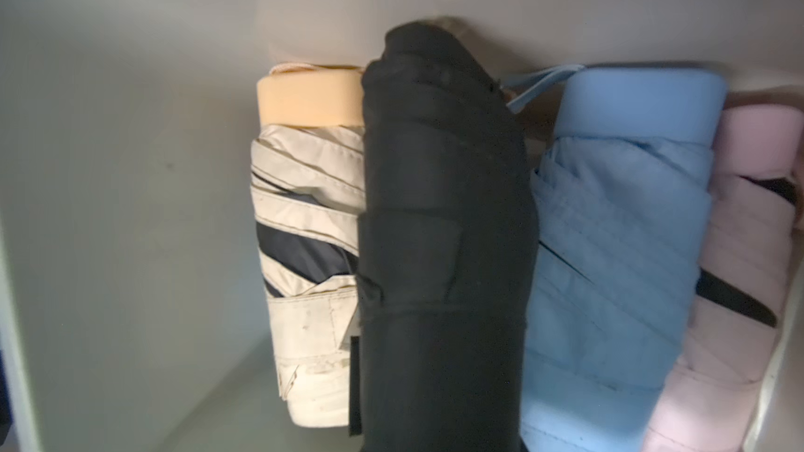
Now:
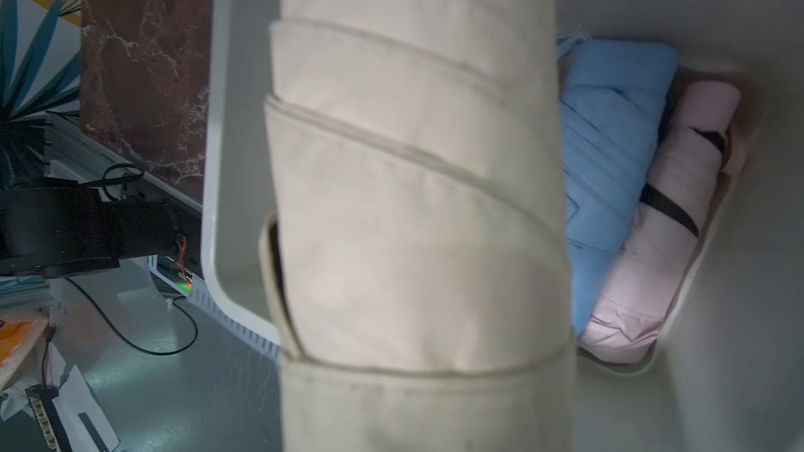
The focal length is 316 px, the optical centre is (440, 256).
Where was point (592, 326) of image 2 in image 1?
out of view
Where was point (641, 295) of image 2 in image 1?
[711, 427]
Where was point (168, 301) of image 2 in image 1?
hidden
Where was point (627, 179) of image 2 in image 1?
[671, 280]
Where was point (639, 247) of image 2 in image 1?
[697, 359]
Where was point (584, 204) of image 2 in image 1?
[612, 323]
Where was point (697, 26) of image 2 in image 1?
[744, 34]
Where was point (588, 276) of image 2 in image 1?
[636, 424]
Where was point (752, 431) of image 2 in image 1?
out of view
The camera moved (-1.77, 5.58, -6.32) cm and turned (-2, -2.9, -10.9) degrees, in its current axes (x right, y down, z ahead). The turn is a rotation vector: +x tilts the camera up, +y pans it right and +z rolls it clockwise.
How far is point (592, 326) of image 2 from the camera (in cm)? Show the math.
Match in image 1: out of view, so can't triangulate
Depth ~ 19.1 cm
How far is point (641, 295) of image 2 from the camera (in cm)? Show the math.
Match in image 1: (711, 427)
Lens distortion: small, but non-square pixels can throw off triangulation
Depth ~ 18.3 cm
